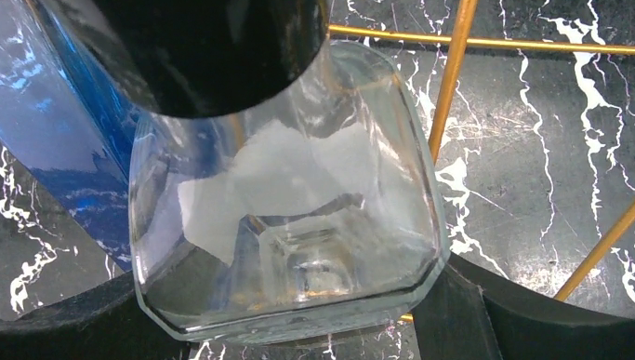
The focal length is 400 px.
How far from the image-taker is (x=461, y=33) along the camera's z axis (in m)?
0.129

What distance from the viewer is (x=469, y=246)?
27.1cm

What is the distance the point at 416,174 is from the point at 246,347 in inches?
10.01

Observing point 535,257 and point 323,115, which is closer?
point 323,115

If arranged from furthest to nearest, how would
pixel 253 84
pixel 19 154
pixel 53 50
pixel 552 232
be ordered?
pixel 552 232 > pixel 19 154 > pixel 53 50 > pixel 253 84

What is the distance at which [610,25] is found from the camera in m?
0.258

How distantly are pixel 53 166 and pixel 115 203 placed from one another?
0.086ft

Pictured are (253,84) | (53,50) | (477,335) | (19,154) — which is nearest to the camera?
(253,84)

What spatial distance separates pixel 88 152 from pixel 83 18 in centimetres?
10.8

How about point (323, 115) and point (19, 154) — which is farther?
point (19, 154)

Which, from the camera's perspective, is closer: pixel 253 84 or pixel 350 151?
pixel 253 84

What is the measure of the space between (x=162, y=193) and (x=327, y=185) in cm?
3.5

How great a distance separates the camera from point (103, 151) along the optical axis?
14.0 cm

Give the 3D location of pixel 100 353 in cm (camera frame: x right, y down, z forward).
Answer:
(-3.8, 3.0, 6.9)

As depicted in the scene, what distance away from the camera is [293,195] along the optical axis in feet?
0.273

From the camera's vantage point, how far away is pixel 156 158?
3.40 inches

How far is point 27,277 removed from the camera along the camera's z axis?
1.085ft

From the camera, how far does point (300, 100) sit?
7.7 cm

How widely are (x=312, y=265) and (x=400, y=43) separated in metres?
0.232

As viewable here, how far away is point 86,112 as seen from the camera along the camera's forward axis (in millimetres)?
128

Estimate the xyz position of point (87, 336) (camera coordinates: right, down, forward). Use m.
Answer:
(-0.038, 0.026, 0.065)

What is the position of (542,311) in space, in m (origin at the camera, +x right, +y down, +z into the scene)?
(0.042, 0.024, 0.074)

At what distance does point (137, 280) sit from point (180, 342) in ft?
0.108
